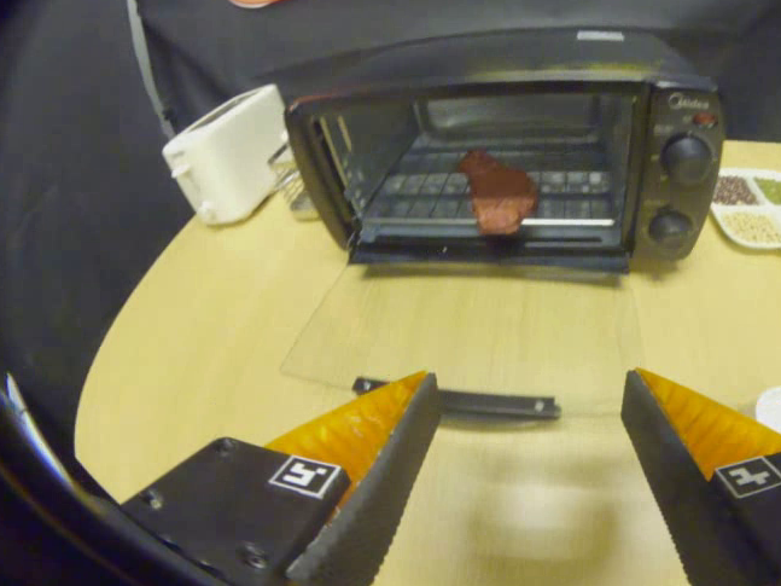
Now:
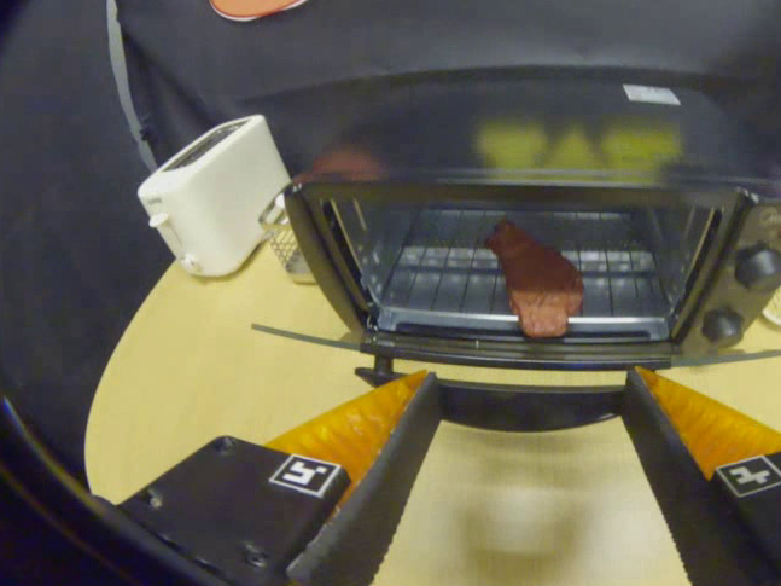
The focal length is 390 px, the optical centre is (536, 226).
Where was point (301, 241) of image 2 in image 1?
[299, 164]
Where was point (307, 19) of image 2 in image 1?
[311, 3]
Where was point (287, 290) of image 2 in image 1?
[290, 228]
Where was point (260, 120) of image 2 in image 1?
[271, 88]
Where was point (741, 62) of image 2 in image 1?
[709, 18]
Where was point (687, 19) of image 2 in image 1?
out of view
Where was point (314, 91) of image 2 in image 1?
[320, 63]
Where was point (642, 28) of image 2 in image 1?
out of view
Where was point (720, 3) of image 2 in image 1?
out of view
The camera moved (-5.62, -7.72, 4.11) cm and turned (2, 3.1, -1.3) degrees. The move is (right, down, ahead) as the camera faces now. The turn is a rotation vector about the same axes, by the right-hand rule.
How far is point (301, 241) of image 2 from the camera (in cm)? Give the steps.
Match in image 1: (299, 164)
Lens distortion: too large to triangulate
Depth ≈ 23.1 cm
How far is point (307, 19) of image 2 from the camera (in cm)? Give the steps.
Match in image 1: (311, 3)
Lens distortion: too large to triangulate
Depth ≈ 42.8 cm
